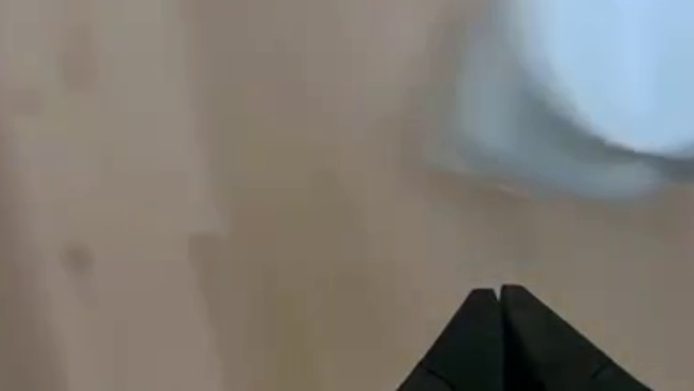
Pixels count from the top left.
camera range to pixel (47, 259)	302 mm.
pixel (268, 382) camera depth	306 mm.
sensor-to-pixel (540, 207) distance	308 mm.
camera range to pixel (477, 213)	307 mm.
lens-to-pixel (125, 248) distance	303 mm.
